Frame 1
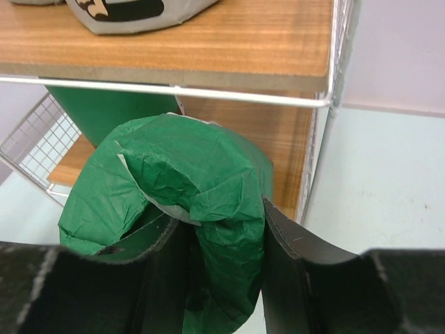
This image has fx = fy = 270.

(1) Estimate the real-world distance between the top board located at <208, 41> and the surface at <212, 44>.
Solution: 0.4 centimeters.
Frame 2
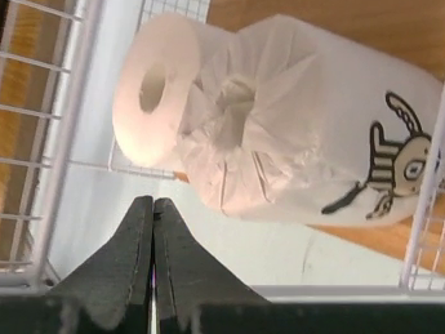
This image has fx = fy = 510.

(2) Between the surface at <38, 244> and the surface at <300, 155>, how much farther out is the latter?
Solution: 9.5 centimeters.
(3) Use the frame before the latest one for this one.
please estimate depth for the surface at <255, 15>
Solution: 14.4 centimeters.
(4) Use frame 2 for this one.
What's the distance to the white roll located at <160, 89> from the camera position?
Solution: 35.7 centimeters.
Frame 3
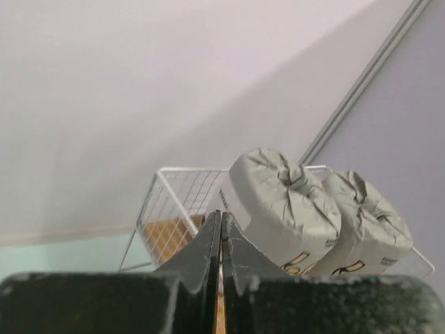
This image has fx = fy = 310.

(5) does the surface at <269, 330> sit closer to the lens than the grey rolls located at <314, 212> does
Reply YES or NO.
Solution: YES.
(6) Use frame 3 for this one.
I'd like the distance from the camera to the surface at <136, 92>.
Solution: 59.9 centimeters.
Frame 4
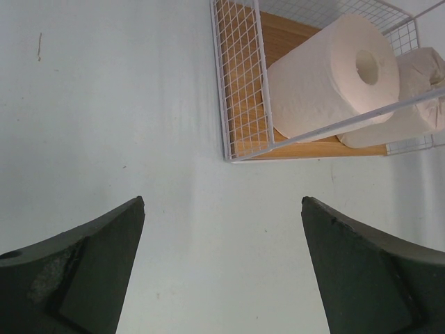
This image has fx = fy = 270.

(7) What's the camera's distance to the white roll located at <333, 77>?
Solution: 23.7 centimeters.
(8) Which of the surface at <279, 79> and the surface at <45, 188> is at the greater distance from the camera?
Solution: The surface at <279, 79>.
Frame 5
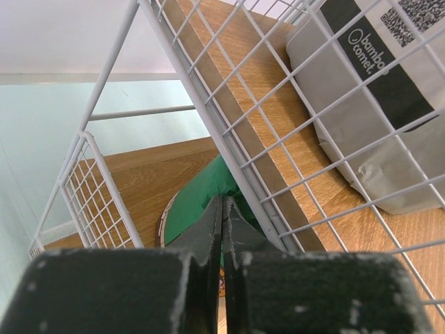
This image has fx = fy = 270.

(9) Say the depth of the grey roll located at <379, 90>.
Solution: 8.9 centimeters.
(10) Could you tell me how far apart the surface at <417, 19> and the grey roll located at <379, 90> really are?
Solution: 2.2 centimeters.
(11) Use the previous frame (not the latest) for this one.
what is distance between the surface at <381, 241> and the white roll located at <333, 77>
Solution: 19.0 centimeters.
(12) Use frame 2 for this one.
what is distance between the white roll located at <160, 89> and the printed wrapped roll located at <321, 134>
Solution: 16.3 centimeters.
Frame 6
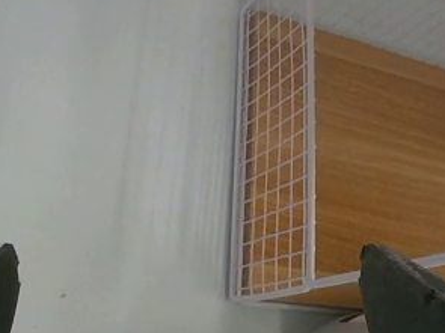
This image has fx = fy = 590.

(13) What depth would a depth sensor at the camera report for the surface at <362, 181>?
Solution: 40.1 centimeters.
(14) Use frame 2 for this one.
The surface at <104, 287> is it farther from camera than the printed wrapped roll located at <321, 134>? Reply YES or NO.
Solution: NO.
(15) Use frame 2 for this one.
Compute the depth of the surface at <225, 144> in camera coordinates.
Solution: 26.7 centimeters.
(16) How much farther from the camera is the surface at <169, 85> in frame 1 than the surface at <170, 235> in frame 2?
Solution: 3.0 centimeters.
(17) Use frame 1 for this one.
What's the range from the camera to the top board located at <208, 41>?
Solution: 13.4 centimeters.
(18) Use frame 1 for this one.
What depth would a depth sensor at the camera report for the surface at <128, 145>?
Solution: 10.3 centimeters.
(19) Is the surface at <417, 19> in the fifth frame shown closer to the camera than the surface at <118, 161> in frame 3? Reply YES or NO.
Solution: YES.
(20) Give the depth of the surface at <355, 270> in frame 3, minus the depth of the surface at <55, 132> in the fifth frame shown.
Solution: -16.5 centimeters.
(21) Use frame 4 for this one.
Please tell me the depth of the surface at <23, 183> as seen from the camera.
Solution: 21.4 centimeters.
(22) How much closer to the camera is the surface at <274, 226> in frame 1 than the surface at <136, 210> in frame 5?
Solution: 14.0 centimeters.
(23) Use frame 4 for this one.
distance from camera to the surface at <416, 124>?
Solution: 29.1 centimeters.
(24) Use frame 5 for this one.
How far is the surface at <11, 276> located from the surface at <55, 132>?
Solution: 24.1 centimeters.
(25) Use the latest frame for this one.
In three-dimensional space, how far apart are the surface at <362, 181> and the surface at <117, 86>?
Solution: 17.4 centimeters.
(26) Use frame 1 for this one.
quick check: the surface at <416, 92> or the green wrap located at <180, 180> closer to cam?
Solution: The green wrap located at <180, 180>.
